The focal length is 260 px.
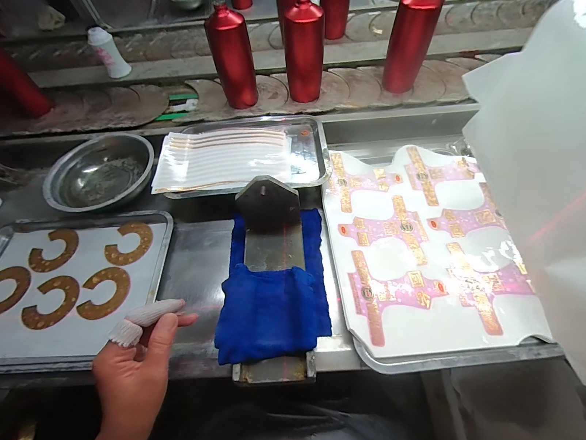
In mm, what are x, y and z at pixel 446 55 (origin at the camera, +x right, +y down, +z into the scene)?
(412, -442, 697)

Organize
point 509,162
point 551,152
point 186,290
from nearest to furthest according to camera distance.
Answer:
point 551,152, point 509,162, point 186,290

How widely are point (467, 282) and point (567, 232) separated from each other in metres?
0.146

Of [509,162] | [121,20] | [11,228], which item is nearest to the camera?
[509,162]

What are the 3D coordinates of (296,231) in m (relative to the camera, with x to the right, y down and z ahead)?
(0.006, 0.021, 0.454)

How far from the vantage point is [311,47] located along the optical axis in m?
0.543

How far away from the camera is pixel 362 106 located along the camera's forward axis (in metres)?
0.601

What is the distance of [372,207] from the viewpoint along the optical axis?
475 millimetres

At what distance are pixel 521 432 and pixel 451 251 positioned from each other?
0.656 m

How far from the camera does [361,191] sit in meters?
0.496

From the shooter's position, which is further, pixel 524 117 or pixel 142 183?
pixel 142 183

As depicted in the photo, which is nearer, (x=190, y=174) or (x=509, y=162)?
(x=509, y=162)

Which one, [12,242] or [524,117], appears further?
[12,242]

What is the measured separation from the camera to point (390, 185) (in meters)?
0.501

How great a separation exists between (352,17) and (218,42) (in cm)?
55.4

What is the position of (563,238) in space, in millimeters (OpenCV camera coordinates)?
(286, 20, 275)

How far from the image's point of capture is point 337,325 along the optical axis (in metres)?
0.379

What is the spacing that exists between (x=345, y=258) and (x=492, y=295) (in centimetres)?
21.5

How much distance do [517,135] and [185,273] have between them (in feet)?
1.668

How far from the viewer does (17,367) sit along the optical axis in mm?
368

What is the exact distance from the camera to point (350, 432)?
337 millimetres

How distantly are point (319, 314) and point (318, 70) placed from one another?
1.702 ft

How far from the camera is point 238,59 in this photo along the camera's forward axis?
21.90 inches
